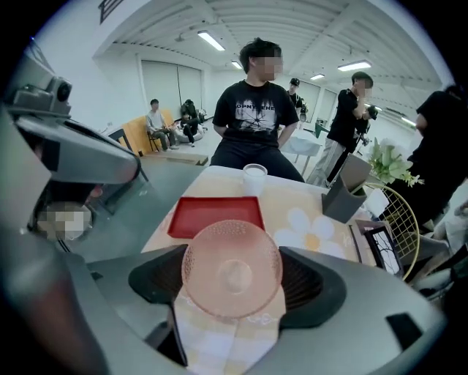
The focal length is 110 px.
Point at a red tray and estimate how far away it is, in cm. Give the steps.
Pixel: (216, 217)
Endpoints: (172, 217), (262, 217)
Size in pixels = 262 - 172 = 90 px
Real size ~ 20.4 cm
Distance from the camera = focal length * real size / size in pixels = 110 * 20.4 / 90 = 24.9 cm
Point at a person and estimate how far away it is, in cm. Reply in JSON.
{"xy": [255, 117], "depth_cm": 59.3}
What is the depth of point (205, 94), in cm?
371.9
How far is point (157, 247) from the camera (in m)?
0.18
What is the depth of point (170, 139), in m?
2.35
